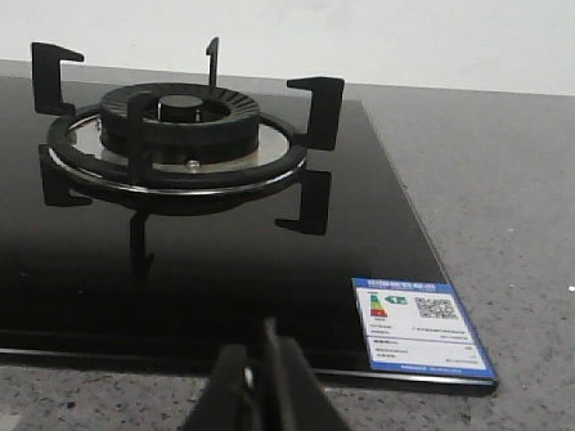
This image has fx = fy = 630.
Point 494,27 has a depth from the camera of 69.2 centimetres.
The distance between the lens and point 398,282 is 30.2 centimetres.
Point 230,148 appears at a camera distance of 41.0 centimetres.
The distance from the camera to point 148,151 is 38.7 centimetres.
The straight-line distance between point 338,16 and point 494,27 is 16.5 centimetres.
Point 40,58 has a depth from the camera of 43.0 centimetres.
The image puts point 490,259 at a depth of 35.0 centimetres.
